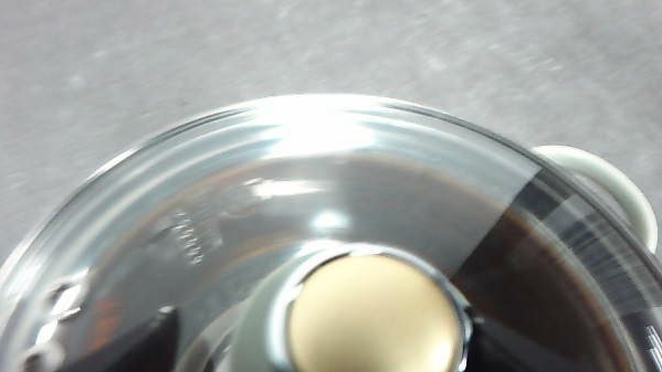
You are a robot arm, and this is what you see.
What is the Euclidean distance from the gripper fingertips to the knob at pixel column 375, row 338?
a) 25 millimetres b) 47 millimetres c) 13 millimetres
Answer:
a
